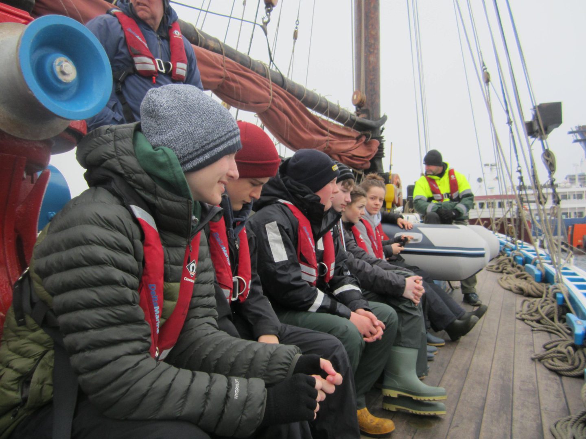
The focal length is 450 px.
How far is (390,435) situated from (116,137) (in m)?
1.67

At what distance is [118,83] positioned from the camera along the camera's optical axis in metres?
1.92

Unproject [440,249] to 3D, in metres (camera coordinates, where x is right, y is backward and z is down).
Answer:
(1.26, -3.82, 0.25)

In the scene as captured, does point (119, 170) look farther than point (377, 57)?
No

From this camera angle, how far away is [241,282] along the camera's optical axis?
5.45 ft

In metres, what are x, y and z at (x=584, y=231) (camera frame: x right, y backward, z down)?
(8.38, -12.88, 0.36)

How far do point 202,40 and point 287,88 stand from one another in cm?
107

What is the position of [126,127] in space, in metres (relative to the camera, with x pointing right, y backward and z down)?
(-0.40, -1.08, -0.22)

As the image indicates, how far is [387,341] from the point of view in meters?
2.13

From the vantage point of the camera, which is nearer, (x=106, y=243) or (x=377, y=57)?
(x=106, y=243)

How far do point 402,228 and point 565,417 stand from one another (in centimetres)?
218

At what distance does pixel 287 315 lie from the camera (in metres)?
2.00

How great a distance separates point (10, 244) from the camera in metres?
1.11

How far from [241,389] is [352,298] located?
1247 mm

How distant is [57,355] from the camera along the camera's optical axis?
0.94m

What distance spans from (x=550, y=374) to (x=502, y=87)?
8.70 feet

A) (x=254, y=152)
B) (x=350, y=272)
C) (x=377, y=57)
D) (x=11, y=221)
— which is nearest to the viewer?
(x=11, y=221)

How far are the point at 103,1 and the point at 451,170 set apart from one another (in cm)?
380

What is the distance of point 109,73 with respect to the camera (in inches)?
40.6

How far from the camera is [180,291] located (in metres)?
1.14

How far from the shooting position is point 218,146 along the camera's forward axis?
1177 mm

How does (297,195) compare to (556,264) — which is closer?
(297,195)

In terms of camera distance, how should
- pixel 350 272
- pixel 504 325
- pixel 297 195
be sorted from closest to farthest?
pixel 297 195
pixel 350 272
pixel 504 325
